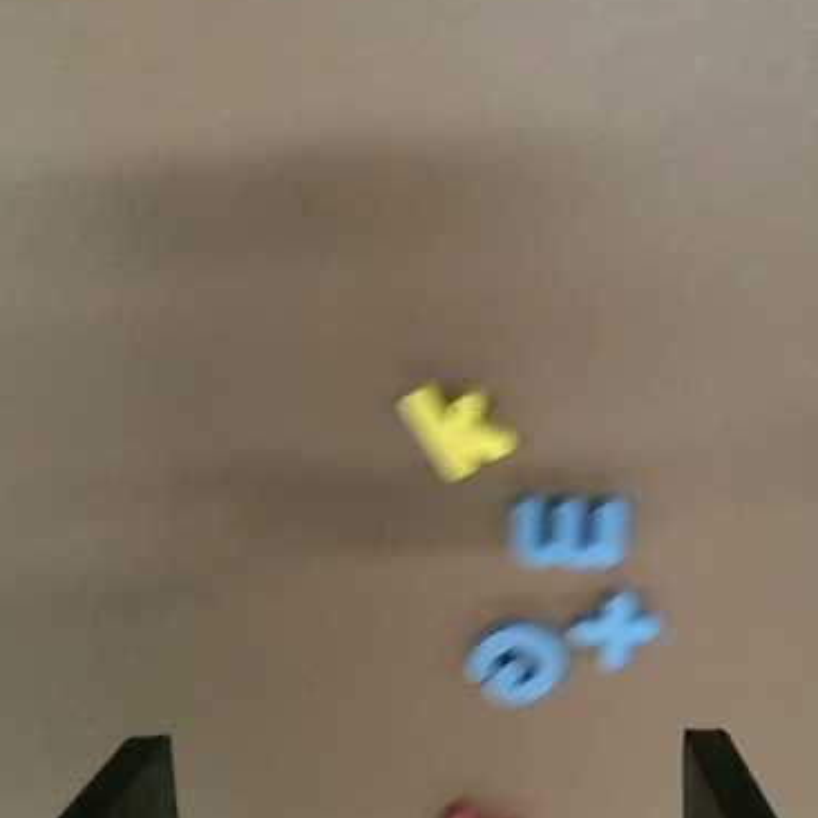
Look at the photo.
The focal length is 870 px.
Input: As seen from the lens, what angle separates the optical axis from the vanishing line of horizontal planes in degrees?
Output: 70
